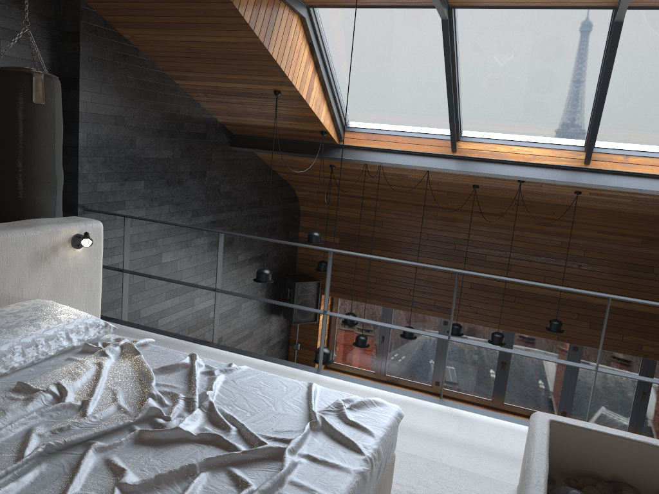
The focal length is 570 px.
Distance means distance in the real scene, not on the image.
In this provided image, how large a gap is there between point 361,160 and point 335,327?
4146 mm

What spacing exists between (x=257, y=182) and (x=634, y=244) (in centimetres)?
500

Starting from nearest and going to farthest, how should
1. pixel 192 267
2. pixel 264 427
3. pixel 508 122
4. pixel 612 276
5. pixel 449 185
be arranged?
pixel 264 427 → pixel 508 122 → pixel 192 267 → pixel 449 185 → pixel 612 276

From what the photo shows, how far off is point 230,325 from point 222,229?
1.39 m

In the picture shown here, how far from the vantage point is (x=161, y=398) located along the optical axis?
2.20 metres

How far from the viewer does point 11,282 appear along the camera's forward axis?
2817 mm

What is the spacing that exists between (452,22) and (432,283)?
4491 millimetres

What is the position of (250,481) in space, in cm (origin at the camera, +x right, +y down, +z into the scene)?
(-24, 73, 176)

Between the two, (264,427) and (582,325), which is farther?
(582,325)

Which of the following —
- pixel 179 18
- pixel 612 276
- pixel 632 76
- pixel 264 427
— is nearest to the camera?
pixel 264 427

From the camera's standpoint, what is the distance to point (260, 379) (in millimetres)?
2503

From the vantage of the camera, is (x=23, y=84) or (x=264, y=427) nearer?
(x=264, y=427)

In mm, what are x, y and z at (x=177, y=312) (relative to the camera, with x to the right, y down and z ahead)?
(-1722, 763, 6486)

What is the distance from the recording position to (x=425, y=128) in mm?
6237

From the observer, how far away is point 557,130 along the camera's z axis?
18.6 feet

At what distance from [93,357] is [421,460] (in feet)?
5.26

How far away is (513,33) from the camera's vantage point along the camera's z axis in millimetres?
4892

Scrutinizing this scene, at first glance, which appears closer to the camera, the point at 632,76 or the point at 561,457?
the point at 561,457

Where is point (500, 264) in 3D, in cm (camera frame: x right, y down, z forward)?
(245, 27, 817)

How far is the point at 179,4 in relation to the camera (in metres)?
4.34

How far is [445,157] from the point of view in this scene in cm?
612

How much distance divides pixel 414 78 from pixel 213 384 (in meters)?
4.21

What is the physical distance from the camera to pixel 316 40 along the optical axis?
5.50 meters
